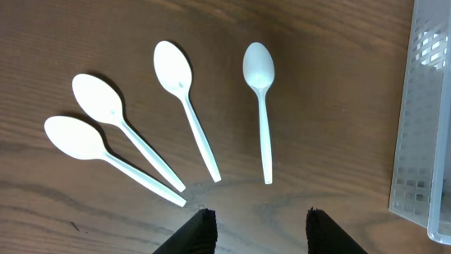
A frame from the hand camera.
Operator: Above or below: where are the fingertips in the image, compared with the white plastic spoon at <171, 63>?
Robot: Below.
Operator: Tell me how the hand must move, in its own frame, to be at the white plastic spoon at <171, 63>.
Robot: Left: 10.0 cm, then up: 0.5 cm, then forward: 23.8 cm.
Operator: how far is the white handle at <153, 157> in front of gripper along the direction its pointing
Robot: 18.2 cm.
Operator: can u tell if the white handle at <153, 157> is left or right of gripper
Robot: Left.
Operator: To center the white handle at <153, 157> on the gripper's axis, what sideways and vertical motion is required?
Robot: Left: 11.7 cm, then down: 8.7 cm.
